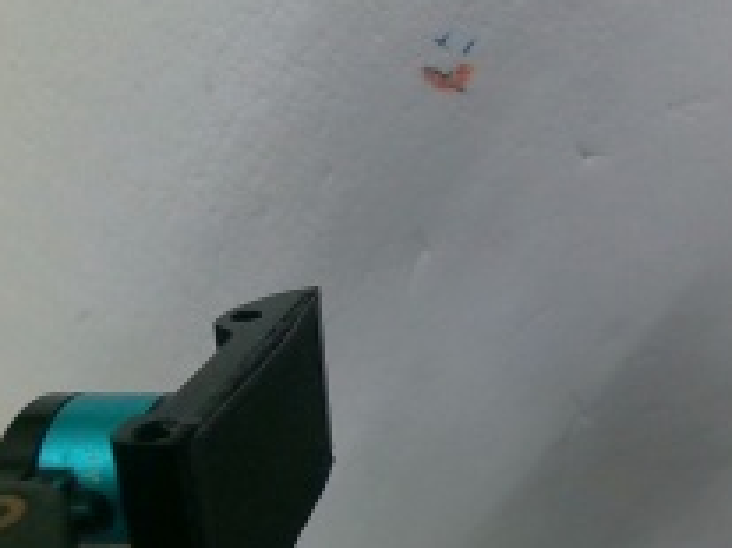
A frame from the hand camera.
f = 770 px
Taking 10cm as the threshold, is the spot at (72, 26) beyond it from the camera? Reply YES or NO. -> YES
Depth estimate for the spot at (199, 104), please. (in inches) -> Close to 6.4in.
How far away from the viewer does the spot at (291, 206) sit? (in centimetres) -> The depth is 16.0cm.
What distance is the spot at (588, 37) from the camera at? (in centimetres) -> About 13.5cm.
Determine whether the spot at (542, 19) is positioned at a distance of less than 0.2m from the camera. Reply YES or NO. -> YES
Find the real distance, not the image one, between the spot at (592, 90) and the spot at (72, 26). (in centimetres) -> It's about 10.4cm.
